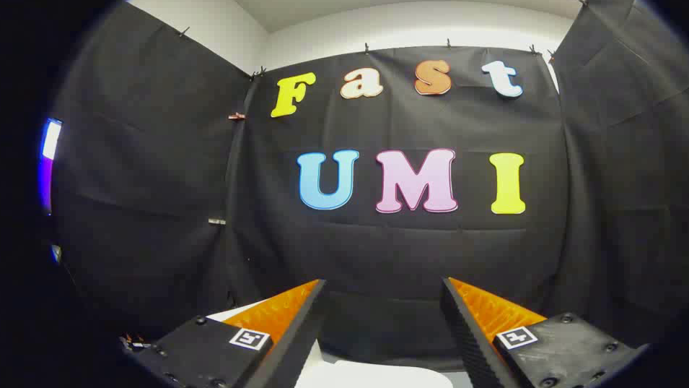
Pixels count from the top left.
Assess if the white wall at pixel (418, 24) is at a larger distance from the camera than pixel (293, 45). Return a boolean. false
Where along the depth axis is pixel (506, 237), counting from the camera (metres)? 0.801 m
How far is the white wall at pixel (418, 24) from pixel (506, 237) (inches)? 75.4 in
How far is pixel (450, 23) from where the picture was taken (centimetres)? 127.0 cm
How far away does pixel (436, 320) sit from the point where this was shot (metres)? 0.858 m
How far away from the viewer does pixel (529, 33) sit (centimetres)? 96.9 cm
